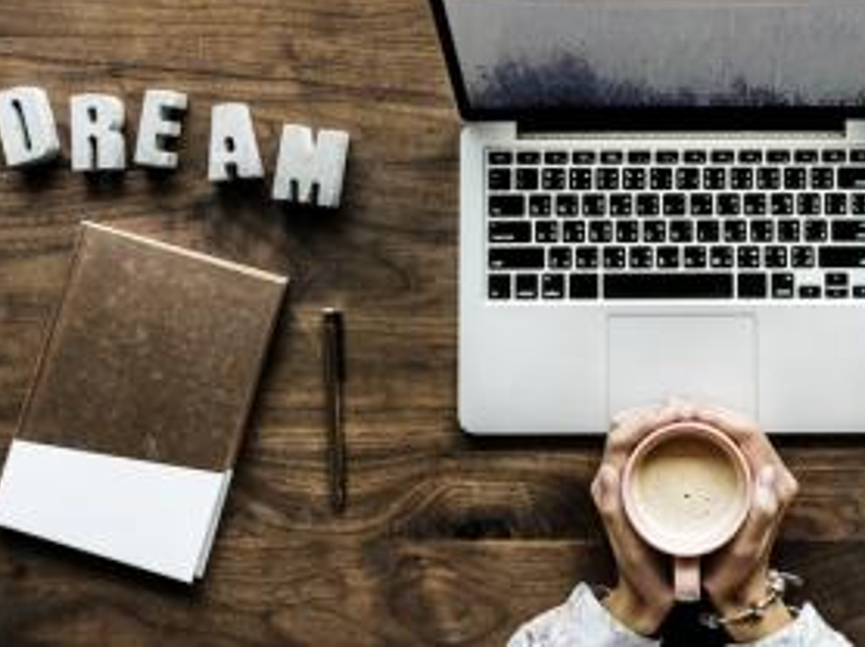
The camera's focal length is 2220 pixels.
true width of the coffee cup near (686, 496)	0.3 ft
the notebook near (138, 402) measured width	0.5 ft
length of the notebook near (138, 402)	0.7 ft
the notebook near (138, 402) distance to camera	5.0 ft
